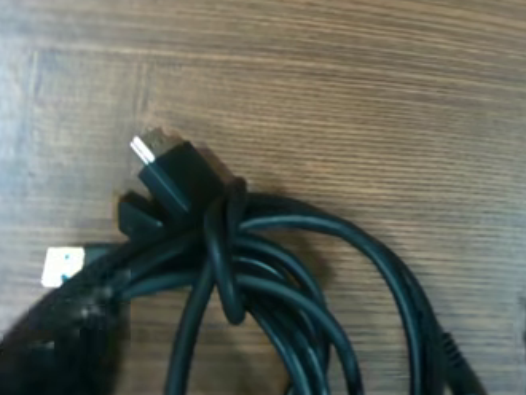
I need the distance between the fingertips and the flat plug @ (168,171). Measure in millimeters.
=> 98 mm
